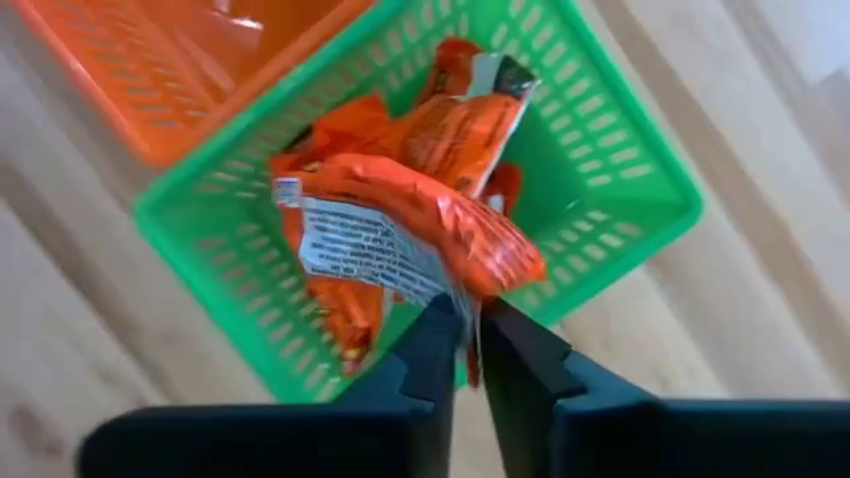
**Which side of the fingers is the orange bucket at column 173, row 60 on, and how far over?**
12.5 cm left.

**For the hand to aim right at the green bucket at column 608, row 201, up or down according to its camera?**
Up.

**Vertical misalignment, gripper frame, to the orange bucket at column 173, row 60: how much and which way?**
6.4 cm up.

